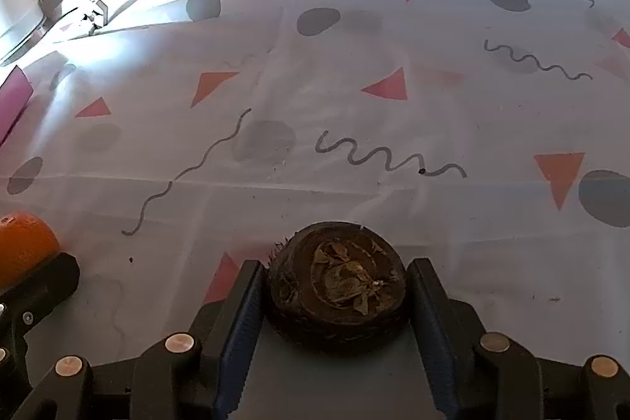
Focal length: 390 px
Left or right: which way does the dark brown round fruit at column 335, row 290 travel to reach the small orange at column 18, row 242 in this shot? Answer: Left.
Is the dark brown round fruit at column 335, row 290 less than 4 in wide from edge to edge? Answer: Yes.
